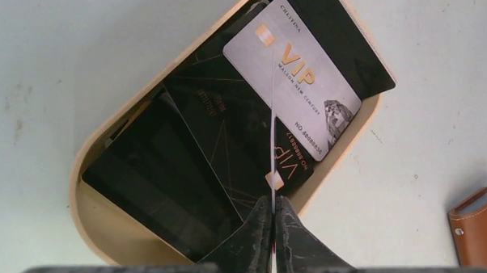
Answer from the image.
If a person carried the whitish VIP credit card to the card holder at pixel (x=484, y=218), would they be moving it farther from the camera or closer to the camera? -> Farther
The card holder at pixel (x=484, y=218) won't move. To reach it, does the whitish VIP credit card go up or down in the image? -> Down
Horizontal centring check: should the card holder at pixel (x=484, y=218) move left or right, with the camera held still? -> Left
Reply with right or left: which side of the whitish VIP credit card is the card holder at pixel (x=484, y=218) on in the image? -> Right
